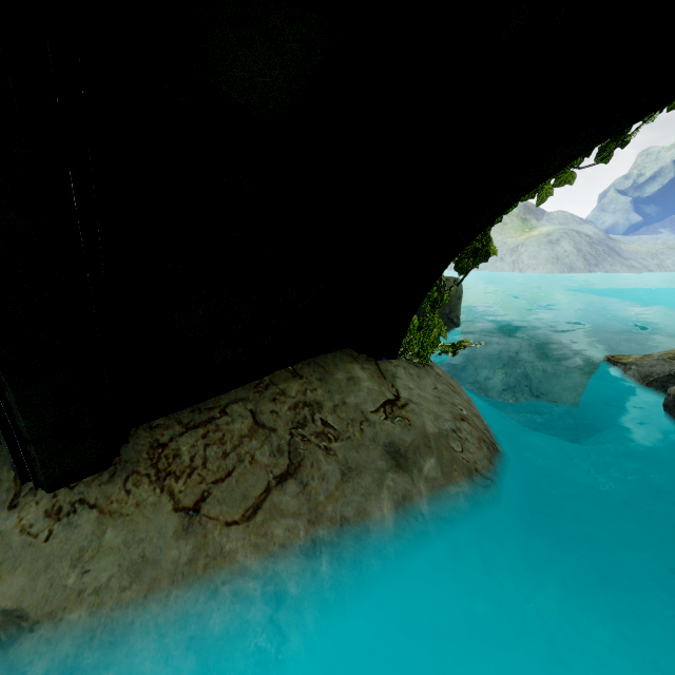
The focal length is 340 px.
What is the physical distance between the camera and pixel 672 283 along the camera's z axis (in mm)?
32406

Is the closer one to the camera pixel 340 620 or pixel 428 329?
pixel 340 620

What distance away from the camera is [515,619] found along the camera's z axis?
268 cm

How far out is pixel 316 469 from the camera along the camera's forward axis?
126 inches

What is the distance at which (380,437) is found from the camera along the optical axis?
11.6ft

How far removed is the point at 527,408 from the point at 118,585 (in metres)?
10.3

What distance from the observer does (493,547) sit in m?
3.12

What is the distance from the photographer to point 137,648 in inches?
84.8

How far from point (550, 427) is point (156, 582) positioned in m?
8.72

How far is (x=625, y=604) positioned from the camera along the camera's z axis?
9.09 ft

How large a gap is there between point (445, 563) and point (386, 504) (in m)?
0.67

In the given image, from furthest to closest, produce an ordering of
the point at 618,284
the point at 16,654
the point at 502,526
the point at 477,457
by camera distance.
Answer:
the point at 618,284 > the point at 477,457 > the point at 502,526 > the point at 16,654

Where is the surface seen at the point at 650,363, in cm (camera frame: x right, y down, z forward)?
(561, 46, 605)

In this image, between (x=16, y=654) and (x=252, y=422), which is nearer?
(x=16, y=654)

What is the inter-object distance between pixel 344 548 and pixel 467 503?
135 cm

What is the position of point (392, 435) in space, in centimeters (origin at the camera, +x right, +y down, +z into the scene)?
(59, 104, 361)

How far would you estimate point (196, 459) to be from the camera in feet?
10.0

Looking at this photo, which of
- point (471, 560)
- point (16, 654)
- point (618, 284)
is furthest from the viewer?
point (618, 284)

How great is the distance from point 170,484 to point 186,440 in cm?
41

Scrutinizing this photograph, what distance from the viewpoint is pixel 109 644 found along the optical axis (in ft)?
7.02

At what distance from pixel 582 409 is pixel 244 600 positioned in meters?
7.97

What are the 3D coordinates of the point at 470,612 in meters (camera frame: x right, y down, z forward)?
(1.07, 2.21, 2.71)
